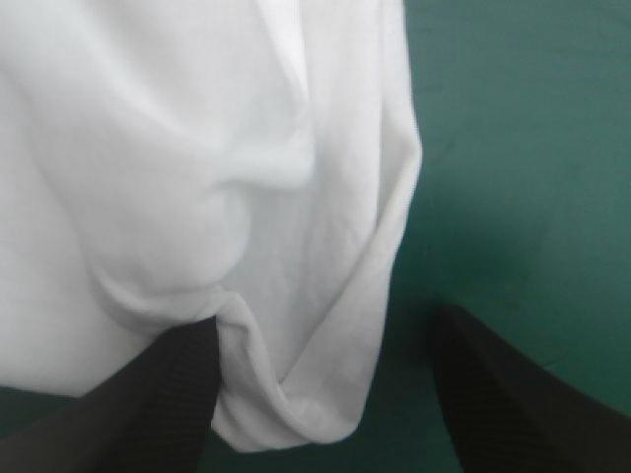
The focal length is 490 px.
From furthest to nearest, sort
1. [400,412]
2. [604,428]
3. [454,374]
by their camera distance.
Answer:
[400,412] → [454,374] → [604,428]

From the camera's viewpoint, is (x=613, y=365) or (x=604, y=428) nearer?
(x=604, y=428)

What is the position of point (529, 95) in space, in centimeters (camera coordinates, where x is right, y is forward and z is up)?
(4.9, 11.3, 2.7)

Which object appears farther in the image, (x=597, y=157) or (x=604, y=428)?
(x=597, y=157)

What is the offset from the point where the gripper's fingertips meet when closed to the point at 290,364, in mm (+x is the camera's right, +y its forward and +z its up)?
(-8, 1, -6)

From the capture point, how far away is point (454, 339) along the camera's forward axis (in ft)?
0.342

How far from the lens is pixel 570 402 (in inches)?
3.01

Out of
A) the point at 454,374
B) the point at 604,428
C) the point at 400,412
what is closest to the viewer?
the point at 604,428

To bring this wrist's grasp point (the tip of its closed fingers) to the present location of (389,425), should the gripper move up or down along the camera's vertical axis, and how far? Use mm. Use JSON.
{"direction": "down", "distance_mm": 25}

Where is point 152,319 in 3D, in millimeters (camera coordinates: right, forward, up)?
(-38, 115, -25)

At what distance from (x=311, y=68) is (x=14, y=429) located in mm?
124

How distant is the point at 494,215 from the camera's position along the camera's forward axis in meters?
0.119

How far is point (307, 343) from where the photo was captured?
0.121m

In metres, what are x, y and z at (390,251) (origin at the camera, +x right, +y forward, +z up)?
(0.018, 0.115, -0.009)

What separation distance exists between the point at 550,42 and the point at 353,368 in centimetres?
8.9

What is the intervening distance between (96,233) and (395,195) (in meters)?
0.069

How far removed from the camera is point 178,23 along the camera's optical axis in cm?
10.6

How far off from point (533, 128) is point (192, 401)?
3.84 inches

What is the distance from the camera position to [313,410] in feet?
0.405

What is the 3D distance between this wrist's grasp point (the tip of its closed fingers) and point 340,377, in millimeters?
10

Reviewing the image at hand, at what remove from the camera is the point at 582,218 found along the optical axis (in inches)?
4.69

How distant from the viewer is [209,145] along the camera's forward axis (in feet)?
0.353

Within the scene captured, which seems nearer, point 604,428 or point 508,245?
point 604,428

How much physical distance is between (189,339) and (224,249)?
0.86 inches

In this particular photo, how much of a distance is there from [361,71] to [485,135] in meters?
0.033

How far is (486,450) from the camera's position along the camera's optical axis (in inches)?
3.50

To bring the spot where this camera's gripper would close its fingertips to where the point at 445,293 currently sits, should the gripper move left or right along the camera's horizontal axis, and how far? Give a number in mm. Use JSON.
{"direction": "right", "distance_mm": 32}
